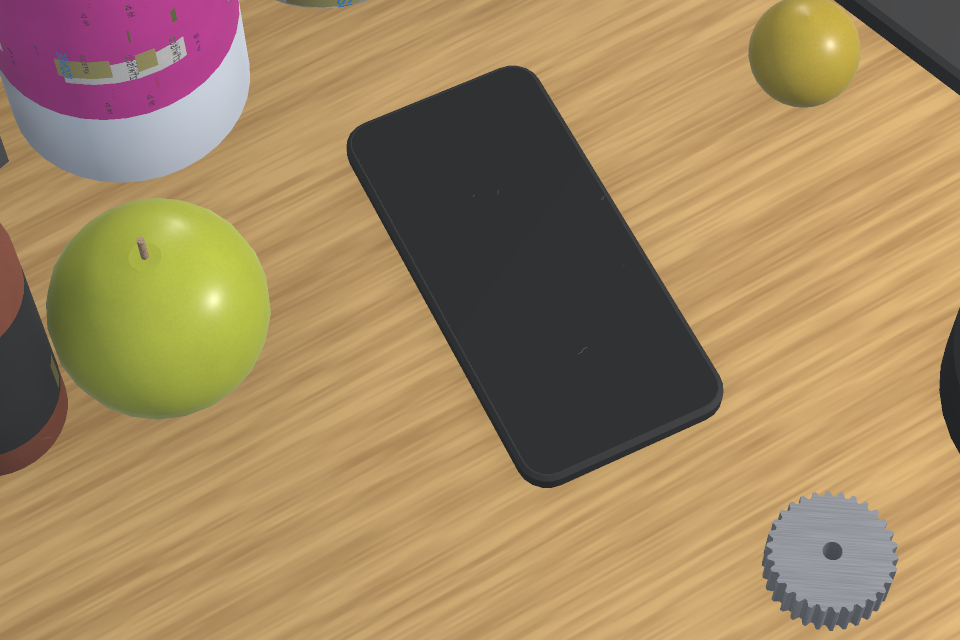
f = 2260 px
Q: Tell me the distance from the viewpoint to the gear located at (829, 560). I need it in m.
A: 0.717 meters.
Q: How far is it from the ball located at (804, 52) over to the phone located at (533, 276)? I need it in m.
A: 0.124 meters.
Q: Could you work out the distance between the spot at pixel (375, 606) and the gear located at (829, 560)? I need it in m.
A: 0.146 meters.
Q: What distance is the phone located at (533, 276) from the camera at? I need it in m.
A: 0.778 meters.
